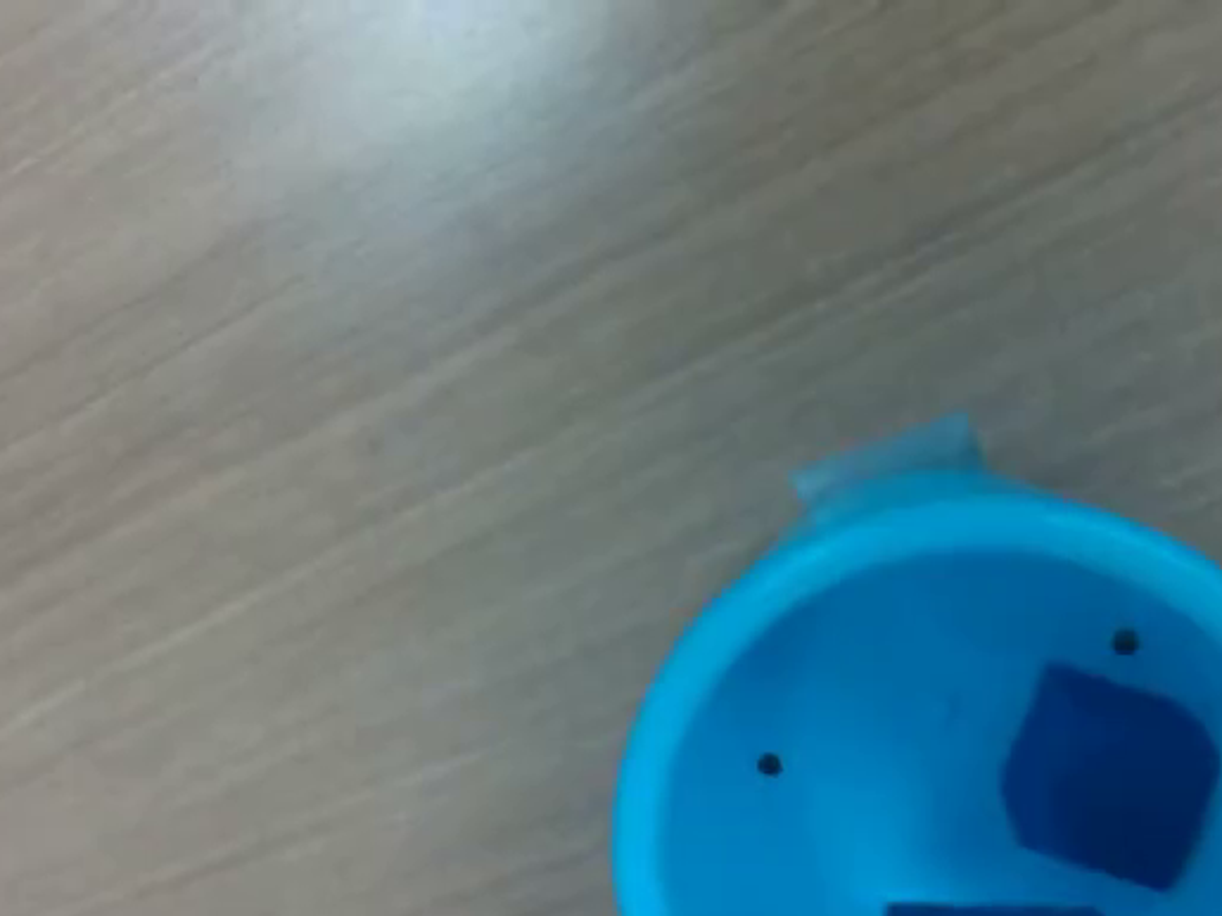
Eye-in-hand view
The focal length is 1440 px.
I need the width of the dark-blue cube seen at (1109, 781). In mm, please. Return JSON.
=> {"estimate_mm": 33}
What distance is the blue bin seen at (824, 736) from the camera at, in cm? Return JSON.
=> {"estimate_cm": 26.5}
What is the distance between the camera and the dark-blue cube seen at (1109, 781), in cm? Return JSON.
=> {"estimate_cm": 23.6}
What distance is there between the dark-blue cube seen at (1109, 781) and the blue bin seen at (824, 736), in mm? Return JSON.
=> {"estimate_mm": 53}
